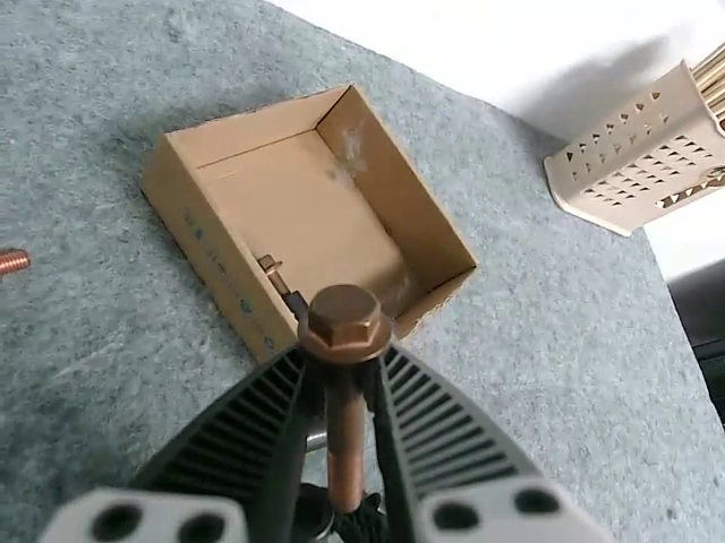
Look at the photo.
(1) How far is it from the surface at 128,268 over to the surface at 527,416? Roughly is fine.
Solution: 30 centimetres
(2) which of the surface at 322,79 and the beige perforated holder @ 645,170 does the camera see from farther away
Solution: The beige perforated holder @ 645,170
(3) How far does the camera sit from the copper bolt @ 344,321? Roughly is fine.
Solution: 11 centimetres
(4) Give the depth of the surface at 198,175 relative to the camera. Roughly is fine.
Solution: 25 centimetres
(5) how about the surface at 431,335, is it farther than 80 centimetres from the camera
(Y/N)
Solution: N
(6) How much farther from the viewer is the surface at 128,268 than the surface at 87,525? Roughly is fine.
Solution: 20 centimetres
(7) Please report the distance between the lens and the surface at 527,416. Roughly is fine.
Solution: 39 centimetres
(8) Is the gap between the camera and the surface at 377,347 smaller than 7.1 centimetres? (Y/N)
Solution: N
